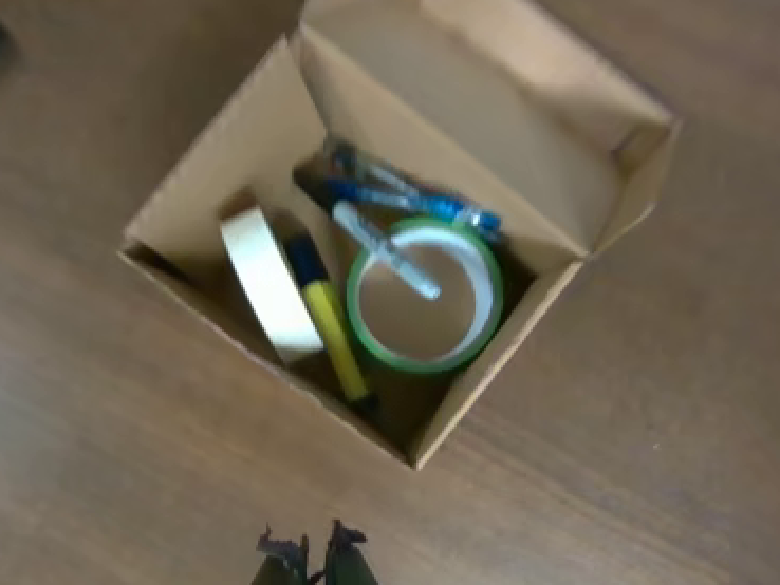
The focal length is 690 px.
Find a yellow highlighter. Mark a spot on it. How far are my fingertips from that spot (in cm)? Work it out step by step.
Where the fingertips would meet: at (316, 577), depth ≈ 9.5 cm
Yellow highlighter: at (330, 307), depth ≈ 42.0 cm
Ahead = object depth − fingertip depth = 42.0 − 9.5 = 32.5 cm
Right of the fingertips ≈ 0.8 cm
Down from the fingertips ≈ -4.6 cm
Distance = √(ahead² + right² + down²) = √(32.5² + 0.8² + (-4.6)²) = 32.8 cm
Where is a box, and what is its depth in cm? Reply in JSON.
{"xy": [423, 66], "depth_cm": 40.2}
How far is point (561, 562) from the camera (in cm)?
43.3
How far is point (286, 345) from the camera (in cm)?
38.3
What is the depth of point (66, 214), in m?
0.458
